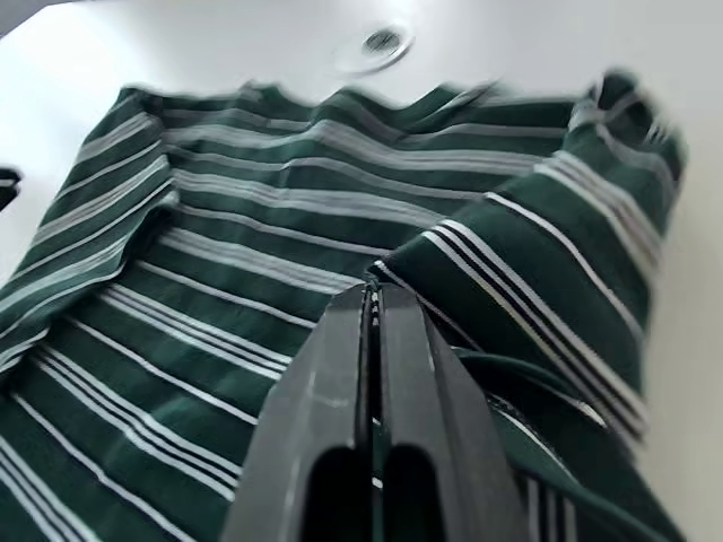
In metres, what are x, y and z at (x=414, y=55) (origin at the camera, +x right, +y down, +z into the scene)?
(0.032, -0.150, 0.225)

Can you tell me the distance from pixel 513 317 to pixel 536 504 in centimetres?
4.4

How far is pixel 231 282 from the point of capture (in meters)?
0.143

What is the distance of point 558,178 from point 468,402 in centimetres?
9.8

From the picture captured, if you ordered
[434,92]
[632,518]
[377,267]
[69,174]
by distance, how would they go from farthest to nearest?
[69,174], [434,92], [377,267], [632,518]

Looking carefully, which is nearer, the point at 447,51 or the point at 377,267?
the point at 377,267

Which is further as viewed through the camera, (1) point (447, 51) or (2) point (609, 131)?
(1) point (447, 51)

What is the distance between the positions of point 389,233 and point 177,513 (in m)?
0.111

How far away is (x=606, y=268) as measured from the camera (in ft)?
0.317

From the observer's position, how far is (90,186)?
9.28 inches

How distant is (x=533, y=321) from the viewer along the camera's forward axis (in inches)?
3.45

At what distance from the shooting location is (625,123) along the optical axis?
12.2 cm

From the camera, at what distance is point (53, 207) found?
0.234m

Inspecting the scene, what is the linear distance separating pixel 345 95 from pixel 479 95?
6.4 cm

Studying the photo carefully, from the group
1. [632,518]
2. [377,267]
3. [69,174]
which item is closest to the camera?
[632,518]

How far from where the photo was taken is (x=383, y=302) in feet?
0.245

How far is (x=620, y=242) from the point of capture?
104mm

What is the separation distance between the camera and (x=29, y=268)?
0.215 metres

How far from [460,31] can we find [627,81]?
0.131 metres

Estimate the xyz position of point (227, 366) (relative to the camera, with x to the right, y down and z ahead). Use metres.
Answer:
(-0.050, 0.030, 0.124)

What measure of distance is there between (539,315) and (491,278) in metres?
0.025

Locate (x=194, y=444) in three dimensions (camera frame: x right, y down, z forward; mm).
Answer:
(-54, 51, 110)
